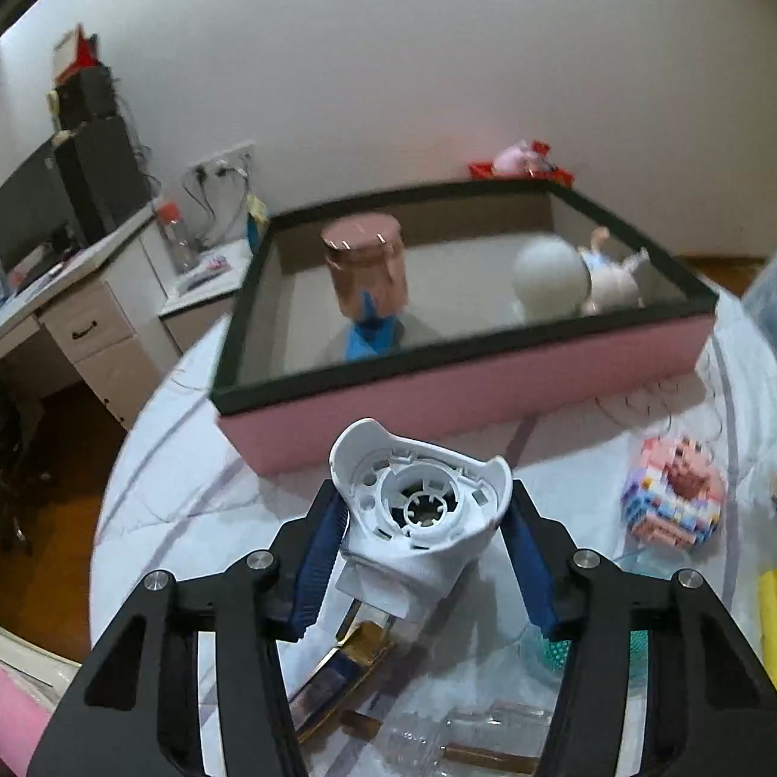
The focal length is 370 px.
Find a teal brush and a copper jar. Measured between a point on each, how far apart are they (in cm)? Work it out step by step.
Teal brush: pixel (554, 649), depth ≈ 10.4 cm
Copper jar: pixel (366, 272), depth ≈ 19.6 cm
Difference across the image ≈ 17.9 cm
Depth difference = 19.6 - 10.4 = 9.2 cm
Total distance = sqrt(difference across the image^2 + depth difference^2) = sqrt(17.9^2 + 9.2^2) = 20.1 cm
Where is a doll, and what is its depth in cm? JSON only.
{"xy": [614, 278], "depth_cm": 20.3}
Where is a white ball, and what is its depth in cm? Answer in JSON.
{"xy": [551, 278], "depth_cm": 16.8}
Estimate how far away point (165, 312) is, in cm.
89.2
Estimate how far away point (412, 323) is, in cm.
24.3
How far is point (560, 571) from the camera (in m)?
0.072
